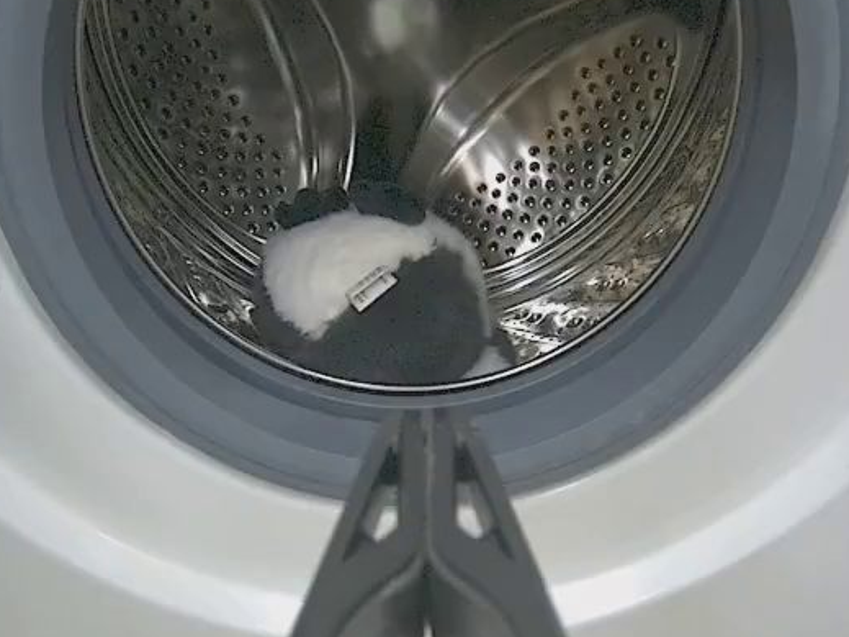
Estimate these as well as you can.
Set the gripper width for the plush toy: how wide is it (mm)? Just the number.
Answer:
132
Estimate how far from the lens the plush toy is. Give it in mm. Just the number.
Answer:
457
